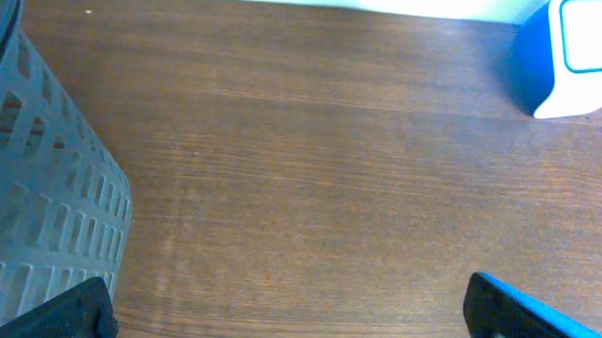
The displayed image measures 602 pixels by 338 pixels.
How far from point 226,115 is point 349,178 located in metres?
0.16

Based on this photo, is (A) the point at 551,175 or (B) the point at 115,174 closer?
(B) the point at 115,174

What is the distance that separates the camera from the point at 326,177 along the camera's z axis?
1.344 feet

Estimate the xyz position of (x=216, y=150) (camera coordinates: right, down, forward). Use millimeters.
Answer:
(-97, -22, 413)

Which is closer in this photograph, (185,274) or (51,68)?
(185,274)

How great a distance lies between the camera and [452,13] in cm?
49.2

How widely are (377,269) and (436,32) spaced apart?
324 millimetres

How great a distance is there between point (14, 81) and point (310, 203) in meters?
0.29

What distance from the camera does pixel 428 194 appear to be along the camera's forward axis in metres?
0.41

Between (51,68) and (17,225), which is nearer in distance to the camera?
(17,225)

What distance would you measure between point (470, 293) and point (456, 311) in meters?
0.32

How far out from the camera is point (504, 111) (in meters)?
0.45

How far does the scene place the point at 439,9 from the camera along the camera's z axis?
1.601 feet

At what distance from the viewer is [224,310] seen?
1.170 feet

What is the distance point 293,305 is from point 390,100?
0.873 feet

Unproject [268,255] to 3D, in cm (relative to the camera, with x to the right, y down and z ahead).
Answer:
(-3.4, 9.1, 37.8)

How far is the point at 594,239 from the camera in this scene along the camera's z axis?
1.327 feet

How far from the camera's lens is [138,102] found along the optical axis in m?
0.43

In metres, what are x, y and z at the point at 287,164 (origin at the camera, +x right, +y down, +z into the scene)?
(-0.016, -0.005, 0.412)

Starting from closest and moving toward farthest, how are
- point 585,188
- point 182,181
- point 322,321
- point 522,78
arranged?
1. point 322,321
2. point 182,181
3. point 585,188
4. point 522,78

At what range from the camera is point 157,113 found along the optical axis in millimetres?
423

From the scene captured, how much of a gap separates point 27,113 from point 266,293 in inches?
10.42

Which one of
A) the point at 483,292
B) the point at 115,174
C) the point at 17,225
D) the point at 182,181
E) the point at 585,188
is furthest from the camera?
the point at 585,188
